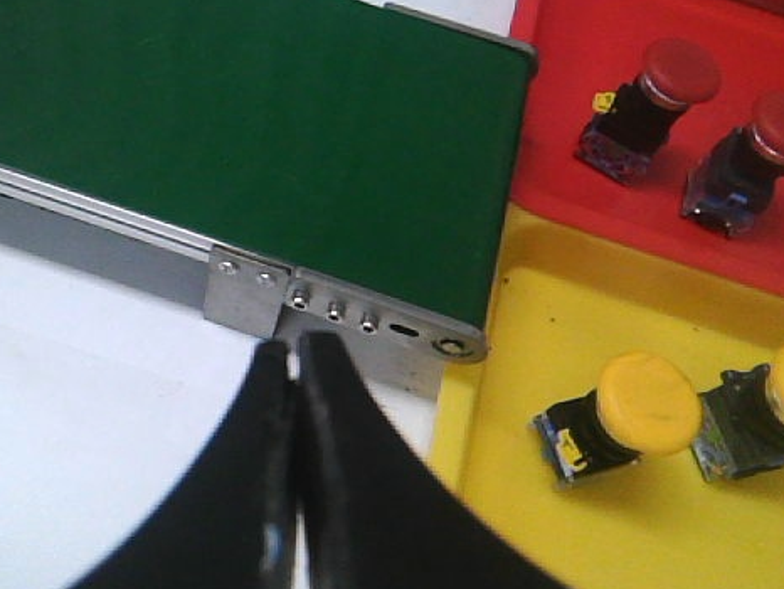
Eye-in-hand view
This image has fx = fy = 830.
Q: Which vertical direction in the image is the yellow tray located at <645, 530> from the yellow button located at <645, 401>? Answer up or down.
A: Down
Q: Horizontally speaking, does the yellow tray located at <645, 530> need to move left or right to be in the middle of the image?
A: Left
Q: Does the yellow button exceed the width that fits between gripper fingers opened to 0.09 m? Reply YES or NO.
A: NO
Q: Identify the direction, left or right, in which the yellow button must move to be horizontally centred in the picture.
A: Left
